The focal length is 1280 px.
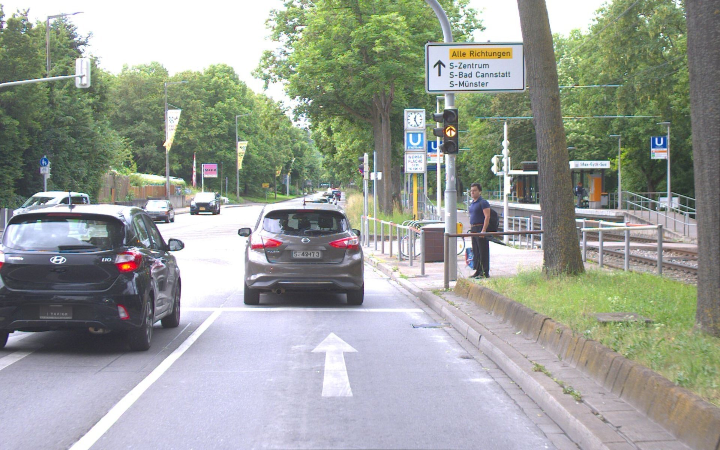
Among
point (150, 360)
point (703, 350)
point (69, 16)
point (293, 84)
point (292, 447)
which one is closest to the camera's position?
point (292, 447)

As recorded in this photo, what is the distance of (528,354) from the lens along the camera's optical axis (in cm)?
1180

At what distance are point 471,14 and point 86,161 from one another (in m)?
24.5

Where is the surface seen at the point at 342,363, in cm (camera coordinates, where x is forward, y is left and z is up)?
(1218, 14, -134)

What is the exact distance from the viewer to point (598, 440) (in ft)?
25.4

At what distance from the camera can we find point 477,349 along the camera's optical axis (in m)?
13.5

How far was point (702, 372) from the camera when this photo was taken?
8.51 meters

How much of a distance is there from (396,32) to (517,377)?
37.2 meters

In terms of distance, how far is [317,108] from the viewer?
60.0 m

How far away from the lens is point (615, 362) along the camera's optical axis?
9500 mm

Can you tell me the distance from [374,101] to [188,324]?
4622 centimetres

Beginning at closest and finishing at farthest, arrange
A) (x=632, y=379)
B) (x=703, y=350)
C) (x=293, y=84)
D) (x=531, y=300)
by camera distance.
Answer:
(x=632, y=379), (x=703, y=350), (x=531, y=300), (x=293, y=84)

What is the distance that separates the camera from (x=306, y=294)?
18.5 metres

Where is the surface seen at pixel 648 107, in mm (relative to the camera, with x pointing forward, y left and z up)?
(63254, -14313, 5529)

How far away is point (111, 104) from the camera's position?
7446 cm

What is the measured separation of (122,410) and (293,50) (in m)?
50.8

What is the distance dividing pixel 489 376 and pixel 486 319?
4.15m

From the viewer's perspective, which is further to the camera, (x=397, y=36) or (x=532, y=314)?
(x=397, y=36)

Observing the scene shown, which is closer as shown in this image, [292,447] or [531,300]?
[292,447]

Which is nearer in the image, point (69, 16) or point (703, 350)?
point (703, 350)

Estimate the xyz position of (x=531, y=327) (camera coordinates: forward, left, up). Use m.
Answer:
(13.38, -1.81, -1.11)

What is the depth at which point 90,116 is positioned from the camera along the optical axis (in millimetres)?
69919

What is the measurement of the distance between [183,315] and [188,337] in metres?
0.61
